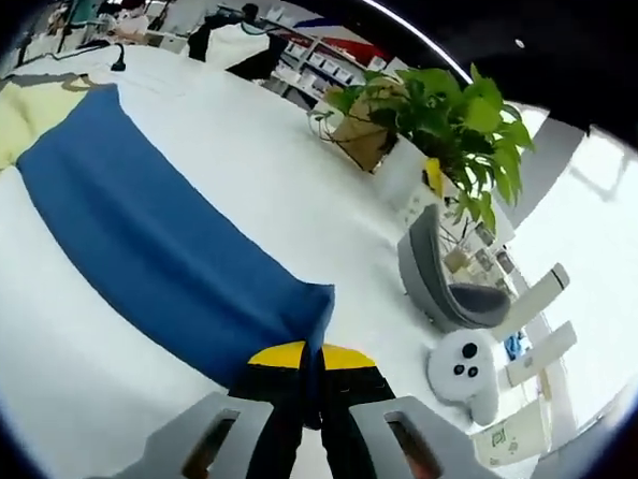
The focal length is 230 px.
Q: Pick the farther one: the blue sleeve at (154, 236) or the spot at (441, 184).
A: It's the spot at (441, 184).
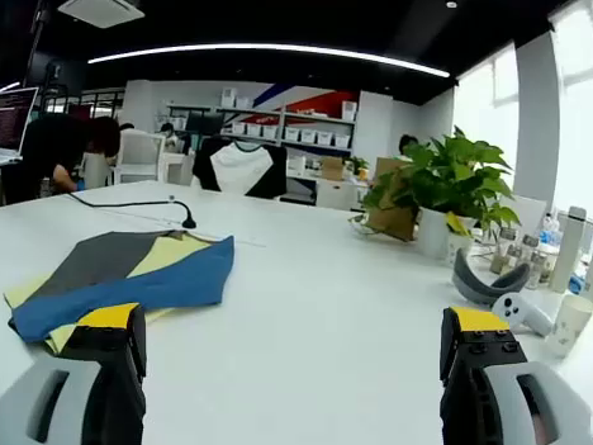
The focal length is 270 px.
Q: Pick the farther one: the spot at (235, 335) or the pot at (435, 230).
A: It's the pot at (435, 230).
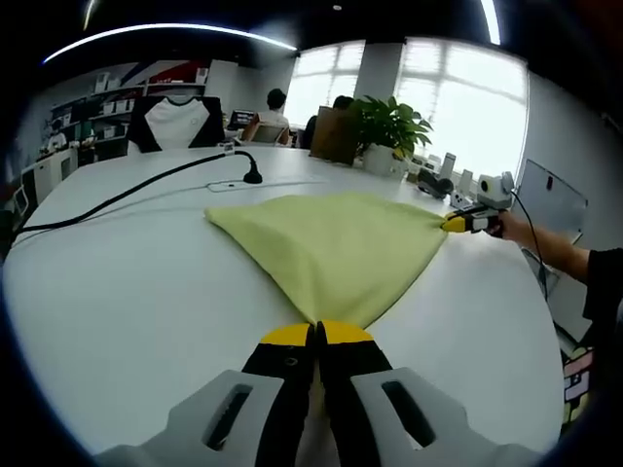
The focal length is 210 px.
Q: Pick the farther one: the potted green plant at (389, 131) or the pale yellow-green cloth garment at (336, 248).
A: It's the potted green plant.
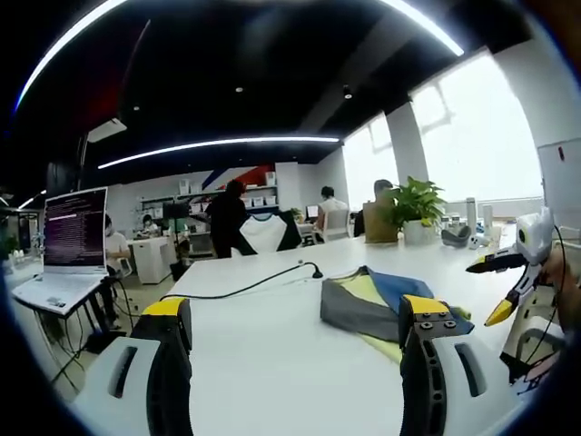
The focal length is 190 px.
Q: Pick the farther one: the potted plant at (416, 204) or the spot at (394, 113).
A: It's the spot at (394, 113).
